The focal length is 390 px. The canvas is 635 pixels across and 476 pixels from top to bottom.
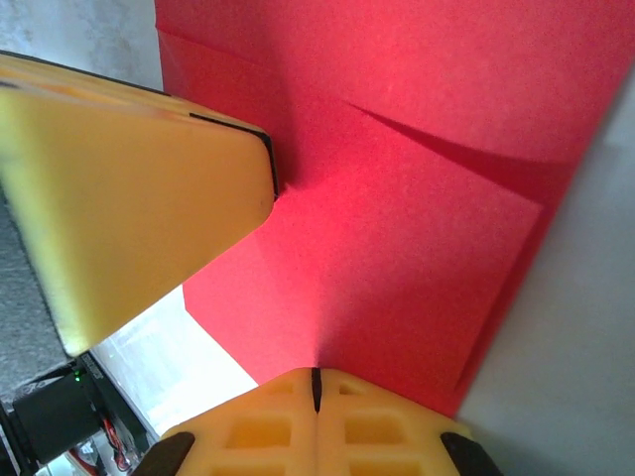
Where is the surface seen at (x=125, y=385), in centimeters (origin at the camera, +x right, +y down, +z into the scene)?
(-14.8, 11.0, 29.8)

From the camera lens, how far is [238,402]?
0.073m

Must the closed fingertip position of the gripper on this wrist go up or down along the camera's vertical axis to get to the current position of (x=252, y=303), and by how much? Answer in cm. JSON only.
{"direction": "up", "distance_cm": 1.8}

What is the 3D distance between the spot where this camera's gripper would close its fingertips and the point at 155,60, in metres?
0.093

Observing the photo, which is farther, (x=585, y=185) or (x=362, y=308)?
(x=362, y=308)

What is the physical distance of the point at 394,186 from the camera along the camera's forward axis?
0.201 feet

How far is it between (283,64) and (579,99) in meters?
0.047

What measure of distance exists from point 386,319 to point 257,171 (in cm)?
3.6

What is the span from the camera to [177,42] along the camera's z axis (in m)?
0.090

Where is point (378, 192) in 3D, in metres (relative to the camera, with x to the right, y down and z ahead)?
(0.010, -0.008, 0.064)

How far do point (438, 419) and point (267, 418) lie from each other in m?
0.030

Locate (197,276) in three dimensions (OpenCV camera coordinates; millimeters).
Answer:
(-39, 11, 127)

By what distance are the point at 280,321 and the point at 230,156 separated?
0.166 feet

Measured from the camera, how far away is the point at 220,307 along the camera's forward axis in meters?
0.123

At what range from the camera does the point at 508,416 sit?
0.199 feet

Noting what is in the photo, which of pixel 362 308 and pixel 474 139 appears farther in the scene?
pixel 362 308

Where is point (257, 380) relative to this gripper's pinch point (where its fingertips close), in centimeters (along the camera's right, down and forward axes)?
(-1.9, 0.8, 2.8)

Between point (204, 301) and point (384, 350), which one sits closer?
point (384, 350)

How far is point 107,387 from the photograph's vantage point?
343mm

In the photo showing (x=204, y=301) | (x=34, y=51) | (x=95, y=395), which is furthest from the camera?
(x=95, y=395)

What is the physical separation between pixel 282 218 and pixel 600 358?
60 millimetres

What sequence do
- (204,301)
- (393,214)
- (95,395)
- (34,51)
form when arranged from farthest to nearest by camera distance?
(95,395) > (34,51) > (204,301) > (393,214)

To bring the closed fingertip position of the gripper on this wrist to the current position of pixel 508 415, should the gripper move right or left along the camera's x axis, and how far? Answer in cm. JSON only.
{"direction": "right", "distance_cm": 2.9}

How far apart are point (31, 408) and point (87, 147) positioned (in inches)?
15.29

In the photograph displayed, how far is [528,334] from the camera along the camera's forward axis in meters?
0.054

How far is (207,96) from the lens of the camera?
0.292 feet

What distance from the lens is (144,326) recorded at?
0.199 metres
